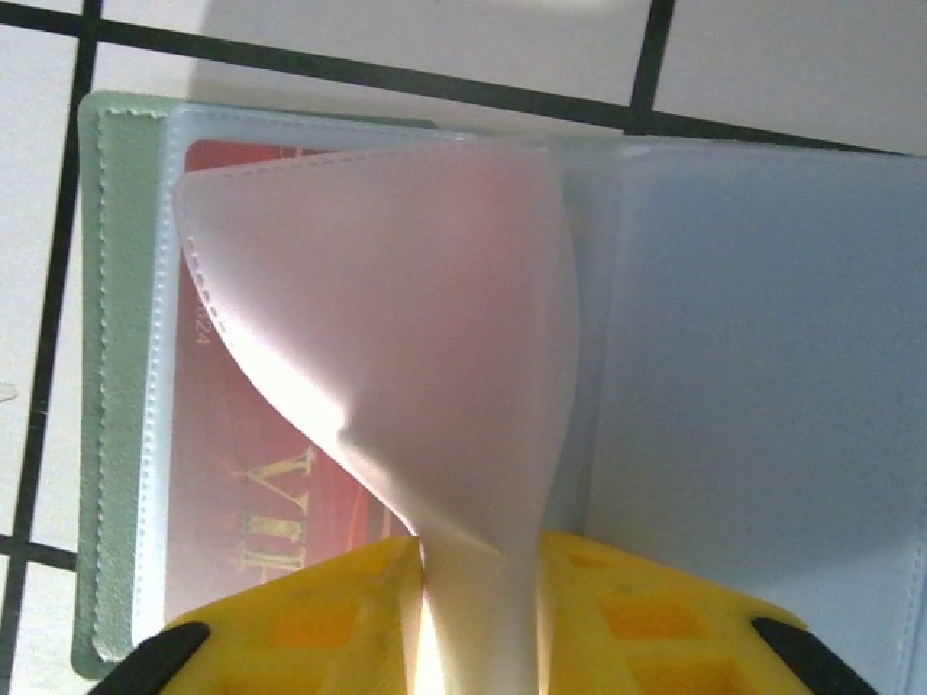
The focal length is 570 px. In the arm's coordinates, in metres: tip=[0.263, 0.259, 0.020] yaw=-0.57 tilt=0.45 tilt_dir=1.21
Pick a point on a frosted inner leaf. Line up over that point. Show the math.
Frosted inner leaf: at (422, 320)
Going straight down, the gripper lands at: (475, 564)
Gap right in the picture ≈ -0.008 m
Gap up in the picture ≈ 0.040 m
Picture right, in the arm's axes = (cos(yaw), sin(yaw)) = (cos(-0.57), sin(-0.57)) = (0.842, -0.540)
Picture up, in the arm's axes = (-sin(yaw), cos(yaw)) = (0.540, 0.842)
Move = gap right * picture right + gap up * picture up = -0.008 * (0.842, -0.540) + 0.040 * (0.540, 0.842) = (0.015, 0.038) m
Goal = tip + move = (0.263, 0.259) + (0.015, 0.038) = (0.278, 0.297) m
Distance to move = sqrt(0.015^2 + 0.038^2) = 0.041 m
Lined up to begin with (within 0.02 m)? 0.041 >= 0.02, so no
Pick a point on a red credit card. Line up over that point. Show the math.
Red credit card: at (233, 464)
Going straight down, the gripper lands at: (475, 564)
Gap right in the picture ≈ -0.043 m
Gap up in the picture ≈ 0.015 m
Picture right, in the arm's axes = (cos(yaw), sin(yaw)) = (cos(-0.57), sin(-0.57)) = (0.842, -0.540)
Picture up, in the arm's axes = (-sin(yaw), cos(yaw)) = (0.540, 0.842)
Move = gap right * picture right + gap up * picture up = -0.043 * (0.842, -0.540) + 0.015 * (0.540, 0.842) = (-0.028, 0.036) m
Goal = tip + move = (0.263, 0.259) + (-0.028, 0.036) = (0.235, 0.295) m
Distance to move = sqrt((-0.028)^2 + 0.036^2) = 0.046 m
Lined up to begin with (within 0.02 m)? 0.046 >= 0.02, so no
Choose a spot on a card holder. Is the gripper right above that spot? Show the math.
Card holder: at (115, 361)
Going straight down, the gripper lands at: (475, 564)
Gap right in the picture ≈ -0.068 m
Gap up in the picture ≈ 0.034 m
Picture right, in the arm's axes = (cos(yaw), sin(yaw)) = (cos(-0.57), sin(-0.57)) = (0.842, -0.540)
Picture up, in the arm's axes = (-sin(yaw), cos(yaw)) = (0.540, 0.842)
Move = gap right * picture right + gap up * picture up = -0.068 * (0.842, -0.540) + 0.034 * (0.540, 0.842) = (-0.039, 0.065) m
Goal = tip + move = (0.263, 0.259) + (-0.039, 0.065) = (0.224, 0.324) m
Distance to move = sqrt((-0.039)^2 + 0.065^2) = 0.076 m
Lined up (within 0.02 m)? 0.076 >= 0.02, so no
